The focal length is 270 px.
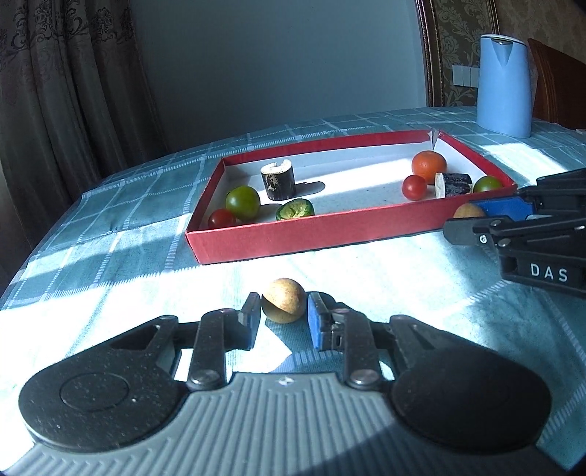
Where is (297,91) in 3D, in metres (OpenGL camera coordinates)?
(0.050, 0.594, -1.048)

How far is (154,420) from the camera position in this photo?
42 millimetres

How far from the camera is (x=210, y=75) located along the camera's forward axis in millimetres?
1033

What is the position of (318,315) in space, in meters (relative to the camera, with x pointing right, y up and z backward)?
(0.014, -0.034, -0.108)

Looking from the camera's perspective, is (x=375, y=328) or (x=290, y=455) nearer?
(x=290, y=455)

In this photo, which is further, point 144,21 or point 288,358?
point 144,21

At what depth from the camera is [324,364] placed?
0.14 metres

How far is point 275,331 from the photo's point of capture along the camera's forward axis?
0.16m

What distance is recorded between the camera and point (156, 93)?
108.1cm

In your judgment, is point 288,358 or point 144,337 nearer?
point 144,337

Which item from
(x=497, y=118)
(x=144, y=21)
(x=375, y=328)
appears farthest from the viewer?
(x=144, y=21)

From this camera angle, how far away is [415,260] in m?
0.19

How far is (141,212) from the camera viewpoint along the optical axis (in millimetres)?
343

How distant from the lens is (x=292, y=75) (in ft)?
3.32

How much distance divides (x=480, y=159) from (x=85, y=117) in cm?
110.0

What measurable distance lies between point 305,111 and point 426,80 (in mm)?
536

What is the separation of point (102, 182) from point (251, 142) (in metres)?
0.39

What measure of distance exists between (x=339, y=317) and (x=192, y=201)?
28.4cm

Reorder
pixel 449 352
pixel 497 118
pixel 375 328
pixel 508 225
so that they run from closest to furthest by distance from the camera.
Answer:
pixel 449 352 < pixel 375 328 < pixel 508 225 < pixel 497 118

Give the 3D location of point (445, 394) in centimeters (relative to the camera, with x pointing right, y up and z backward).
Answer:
(3.7, -3.7, -4.7)

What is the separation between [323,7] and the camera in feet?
2.70

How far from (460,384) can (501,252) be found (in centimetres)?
8.6

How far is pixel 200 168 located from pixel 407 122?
0.43 metres
